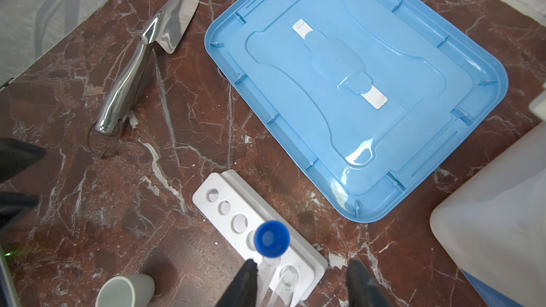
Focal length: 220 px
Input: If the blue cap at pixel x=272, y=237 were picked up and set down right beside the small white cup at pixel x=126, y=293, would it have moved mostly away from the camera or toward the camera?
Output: away from the camera
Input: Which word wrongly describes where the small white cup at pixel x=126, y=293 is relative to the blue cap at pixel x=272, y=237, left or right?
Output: right
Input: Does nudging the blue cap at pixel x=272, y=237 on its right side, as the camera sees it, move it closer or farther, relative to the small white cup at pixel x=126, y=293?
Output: closer
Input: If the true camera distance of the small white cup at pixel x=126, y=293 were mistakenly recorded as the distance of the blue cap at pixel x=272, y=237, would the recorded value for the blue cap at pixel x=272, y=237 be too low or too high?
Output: too high
